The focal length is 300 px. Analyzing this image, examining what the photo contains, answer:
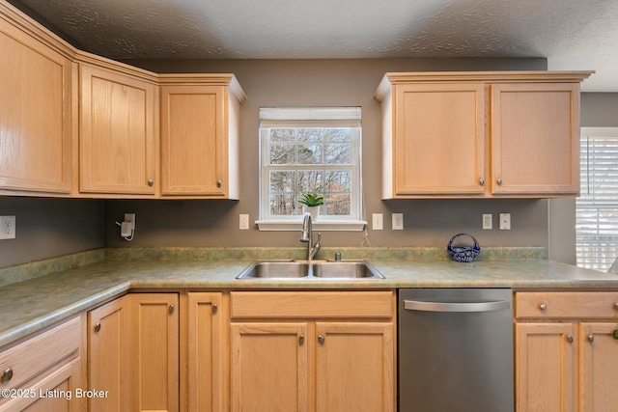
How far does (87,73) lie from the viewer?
5.29ft

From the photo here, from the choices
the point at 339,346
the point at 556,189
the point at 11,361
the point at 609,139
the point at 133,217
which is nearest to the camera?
the point at 11,361

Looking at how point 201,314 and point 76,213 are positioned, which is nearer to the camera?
point 201,314

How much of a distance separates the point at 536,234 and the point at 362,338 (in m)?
1.63

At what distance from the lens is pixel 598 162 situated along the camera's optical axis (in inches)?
110

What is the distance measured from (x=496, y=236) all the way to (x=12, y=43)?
293 centimetres

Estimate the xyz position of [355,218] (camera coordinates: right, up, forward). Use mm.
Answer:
(360, -96, 2309)

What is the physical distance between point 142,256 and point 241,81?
1.49 m

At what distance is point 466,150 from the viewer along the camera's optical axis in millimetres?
1884

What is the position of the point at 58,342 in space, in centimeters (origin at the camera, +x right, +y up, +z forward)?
(-93, -51, 112)

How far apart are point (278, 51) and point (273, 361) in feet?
6.57

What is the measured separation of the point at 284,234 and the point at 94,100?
1404mm

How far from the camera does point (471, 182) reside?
1.89 metres

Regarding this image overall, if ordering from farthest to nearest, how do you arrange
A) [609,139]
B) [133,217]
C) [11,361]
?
[609,139] → [133,217] → [11,361]

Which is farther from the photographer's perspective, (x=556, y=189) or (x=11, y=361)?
(x=556, y=189)

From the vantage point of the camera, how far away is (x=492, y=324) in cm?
154

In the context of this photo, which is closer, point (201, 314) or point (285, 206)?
point (201, 314)

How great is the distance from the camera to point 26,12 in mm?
1682

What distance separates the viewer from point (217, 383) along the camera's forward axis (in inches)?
61.4

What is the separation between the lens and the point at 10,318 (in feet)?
3.37

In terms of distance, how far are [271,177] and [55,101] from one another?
132 cm

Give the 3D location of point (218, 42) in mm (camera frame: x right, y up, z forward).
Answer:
(-614, 1110, 2043)

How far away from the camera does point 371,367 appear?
155cm
